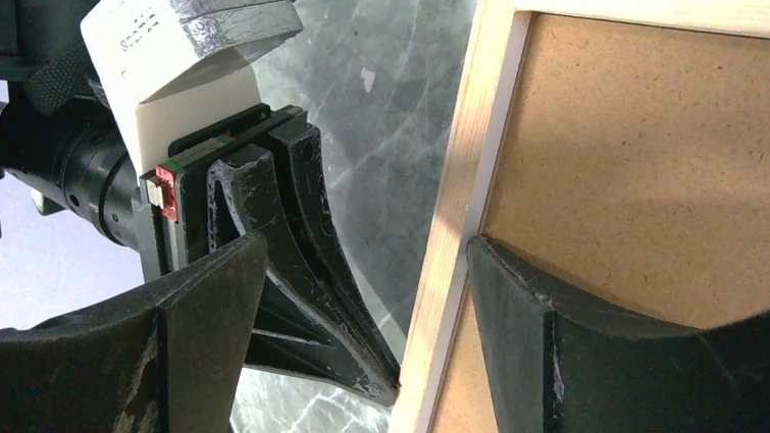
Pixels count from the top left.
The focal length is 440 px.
whats the distance gripper tips -> the backing board seen at x=658, y=169
A rough figure will do. Answer: 9 cm
